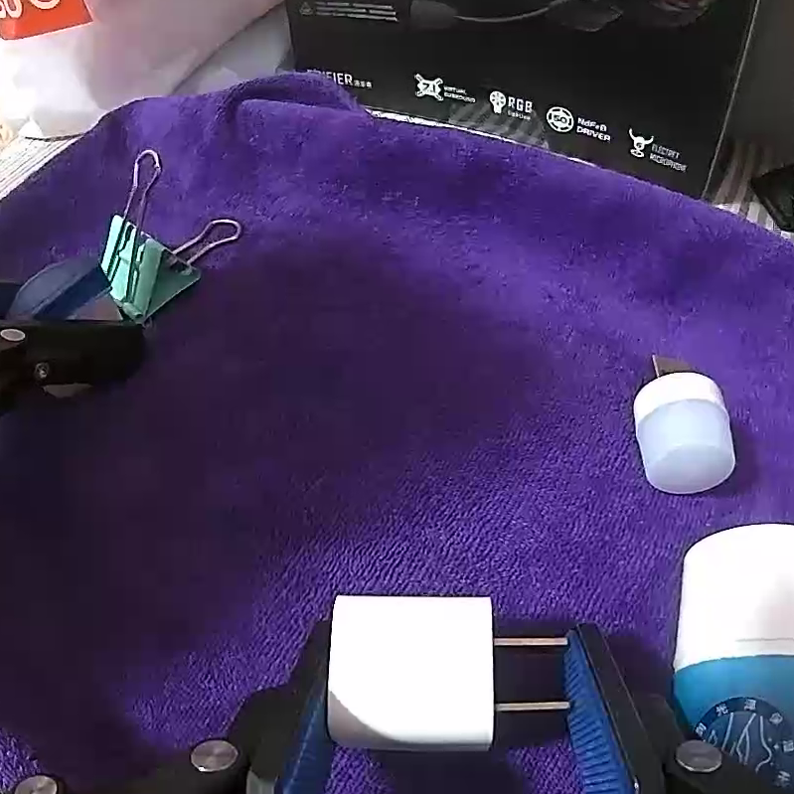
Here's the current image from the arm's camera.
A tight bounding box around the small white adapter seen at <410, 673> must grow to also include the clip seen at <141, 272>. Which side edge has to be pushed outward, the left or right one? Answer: left
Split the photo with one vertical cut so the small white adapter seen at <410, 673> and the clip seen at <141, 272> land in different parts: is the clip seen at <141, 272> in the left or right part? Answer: left
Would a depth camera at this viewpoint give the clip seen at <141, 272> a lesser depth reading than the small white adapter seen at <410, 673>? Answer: no
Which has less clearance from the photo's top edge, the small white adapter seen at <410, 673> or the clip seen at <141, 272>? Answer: the clip
